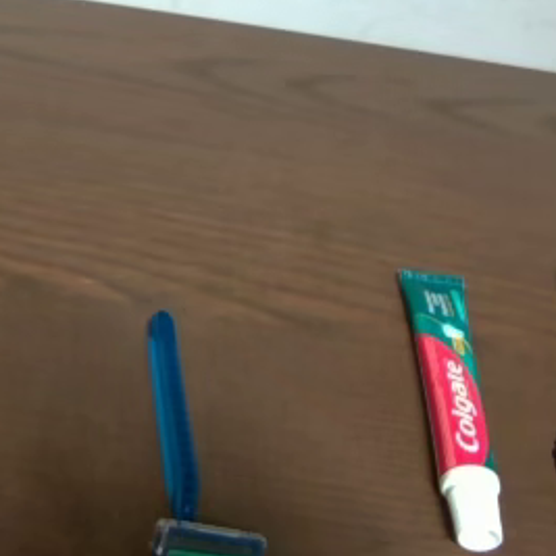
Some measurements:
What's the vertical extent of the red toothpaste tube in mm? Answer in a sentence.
It stands 16 millimetres high.
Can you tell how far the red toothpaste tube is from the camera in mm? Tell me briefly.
Looks like 261 millimetres.
